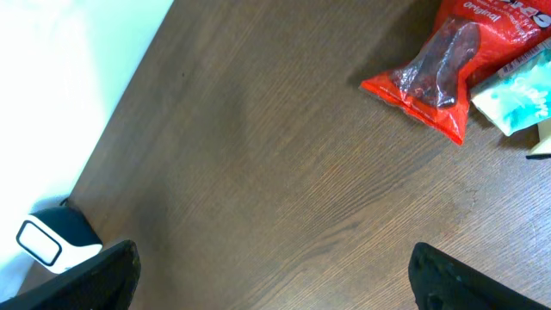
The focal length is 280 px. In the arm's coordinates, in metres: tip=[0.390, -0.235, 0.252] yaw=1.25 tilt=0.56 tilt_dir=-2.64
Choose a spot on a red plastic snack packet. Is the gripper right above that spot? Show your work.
Red plastic snack packet: at (488, 30)
Going straight down, the gripper lands at: (365, 172)
Offset right in the picture ≈ 0.101 m
Offset up in the picture ≈ 0.130 m
Picture right, in the arm's axes = (cos(yaw), sin(yaw)) = (cos(1.25), sin(1.25)) = (0.315, 0.949)
Picture up, in the arm's axes = (-sin(yaw), cos(yaw)) = (-0.949, 0.315)
Move = offset right × picture right + offset up × picture up = 0.101 × (0.315, 0.949) + 0.130 × (-0.949, 0.315) = (-0.092, 0.137) m
Goal = tip + move = (0.390, -0.235) + (-0.092, 0.137) = (0.298, -0.098) m
Length of the move = √((-0.092)² + 0.137²) = 0.165 m
Lined up (within 0.02 m)? 0.165 ≥ 0.02, so no
